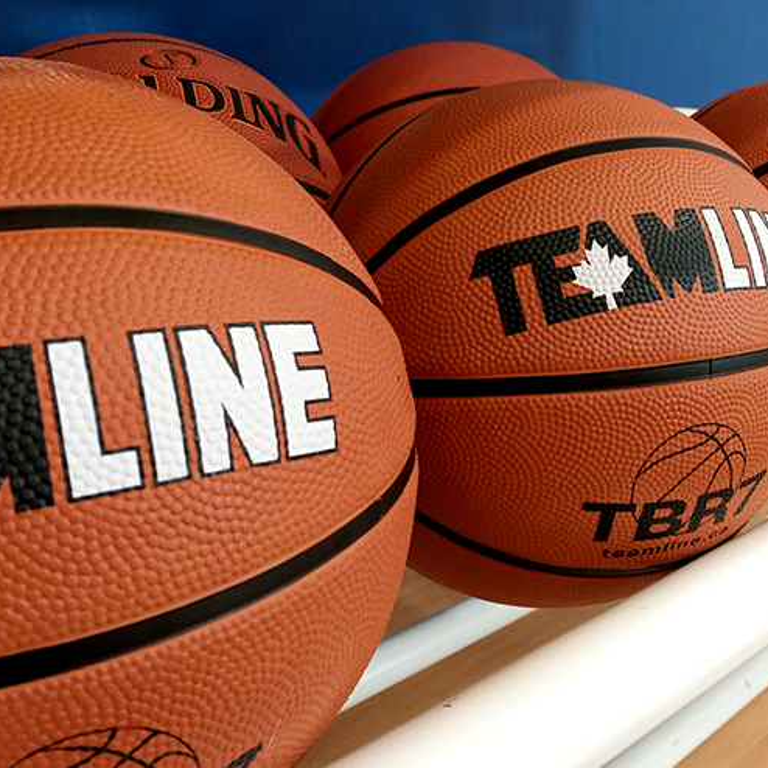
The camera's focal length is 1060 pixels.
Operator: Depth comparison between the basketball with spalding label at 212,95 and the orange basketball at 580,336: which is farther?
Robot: The basketball with spalding label, by depth.
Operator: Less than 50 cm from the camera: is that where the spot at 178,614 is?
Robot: yes
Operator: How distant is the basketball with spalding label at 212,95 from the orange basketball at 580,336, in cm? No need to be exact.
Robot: roughly 31 cm
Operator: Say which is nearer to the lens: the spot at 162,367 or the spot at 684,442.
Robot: The spot at 162,367 sits closer.
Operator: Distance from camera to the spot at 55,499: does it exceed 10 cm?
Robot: yes
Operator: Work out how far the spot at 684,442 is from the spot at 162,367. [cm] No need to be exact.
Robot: approx 24 cm
